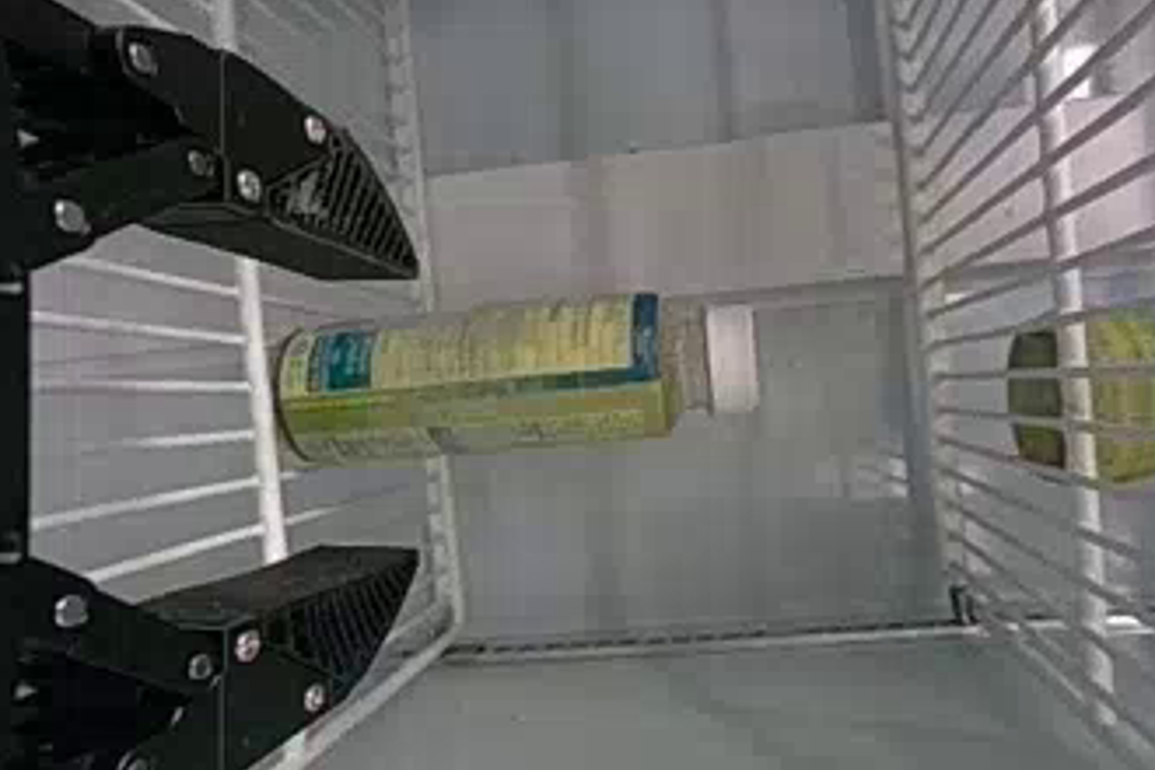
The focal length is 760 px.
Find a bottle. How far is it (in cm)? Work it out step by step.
Position in the image: (488, 379)
Opposite edges: (277, 399), (755, 354)
Size in pixels = sqrt((755 - 277)**2 + (399 - 354)**2) = 480 px
True size ~ 17.5 cm
Distance from the camera = focal length * true size / size in pixels = 760 * 17.5 / 480 = 27.7 cm
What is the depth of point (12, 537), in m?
0.085
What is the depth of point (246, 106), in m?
0.132
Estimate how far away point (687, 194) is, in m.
0.425
